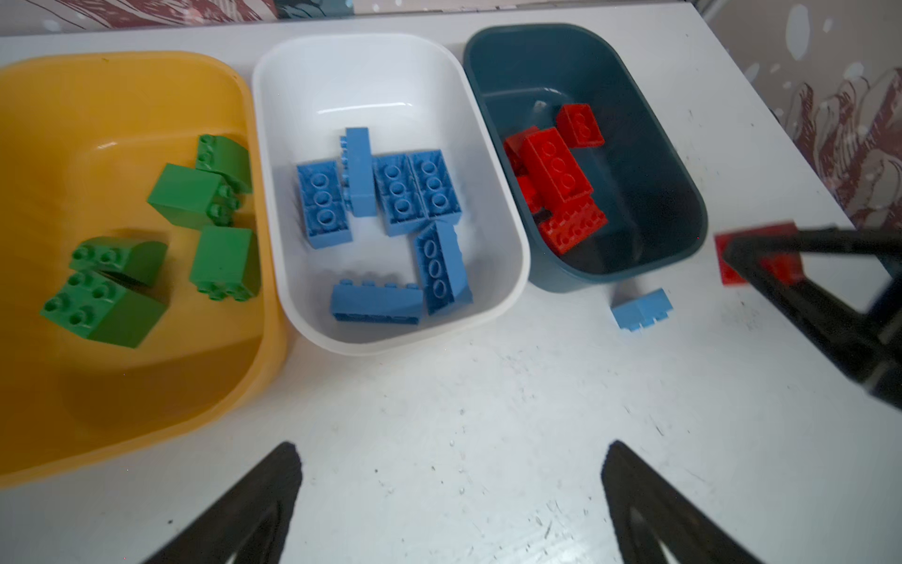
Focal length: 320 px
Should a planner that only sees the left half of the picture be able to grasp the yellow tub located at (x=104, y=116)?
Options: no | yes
yes
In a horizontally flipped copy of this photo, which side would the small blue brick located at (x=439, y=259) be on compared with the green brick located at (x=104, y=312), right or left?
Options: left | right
left
